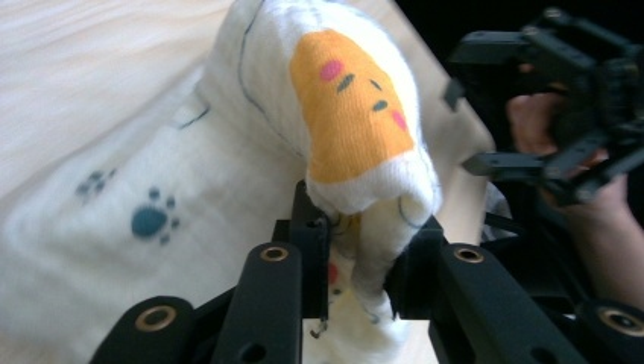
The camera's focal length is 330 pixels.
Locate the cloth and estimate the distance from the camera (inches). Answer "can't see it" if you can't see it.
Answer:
x=228, y=150, 6.3 in
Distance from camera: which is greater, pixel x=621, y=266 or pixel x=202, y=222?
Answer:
pixel x=621, y=266
